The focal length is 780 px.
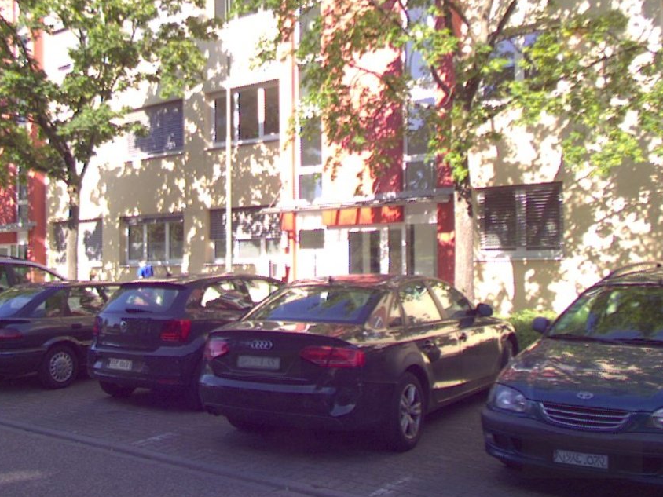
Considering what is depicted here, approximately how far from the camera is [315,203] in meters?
20.2

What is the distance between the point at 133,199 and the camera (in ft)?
81.2

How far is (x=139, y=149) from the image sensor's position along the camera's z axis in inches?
1040

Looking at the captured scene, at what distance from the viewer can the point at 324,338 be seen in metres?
6.14

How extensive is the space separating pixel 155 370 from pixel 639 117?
33.6 feet

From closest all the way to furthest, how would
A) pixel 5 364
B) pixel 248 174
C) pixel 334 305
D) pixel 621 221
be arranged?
pixel 334 305 < pixel 5 364 < pixel 621 221 < pixel 248 174

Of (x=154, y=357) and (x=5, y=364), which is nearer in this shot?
(x=154, y=357)

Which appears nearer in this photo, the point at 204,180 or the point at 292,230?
the point at 292,230

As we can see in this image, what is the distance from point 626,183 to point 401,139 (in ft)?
14.8

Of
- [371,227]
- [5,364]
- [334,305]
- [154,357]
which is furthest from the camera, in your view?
[371,227]

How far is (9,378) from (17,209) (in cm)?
2025

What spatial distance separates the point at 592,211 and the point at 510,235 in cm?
181

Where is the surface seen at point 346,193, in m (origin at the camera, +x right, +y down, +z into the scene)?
(0.34, -1.32, 19.63)

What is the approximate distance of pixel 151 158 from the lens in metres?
24.7

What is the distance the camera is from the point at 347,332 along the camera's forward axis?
608 cm

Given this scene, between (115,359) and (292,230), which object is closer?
(115,359)

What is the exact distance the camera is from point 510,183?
1786cm

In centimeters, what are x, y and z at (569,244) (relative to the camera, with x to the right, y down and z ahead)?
(491, -8, 1717)

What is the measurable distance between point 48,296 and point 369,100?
8622 mm

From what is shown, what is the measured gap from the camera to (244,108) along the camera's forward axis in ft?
82.7

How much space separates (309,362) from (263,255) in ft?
52.6

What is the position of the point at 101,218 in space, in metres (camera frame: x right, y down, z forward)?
(-7.73, -0.98, 25.59)

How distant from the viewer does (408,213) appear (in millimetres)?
18872
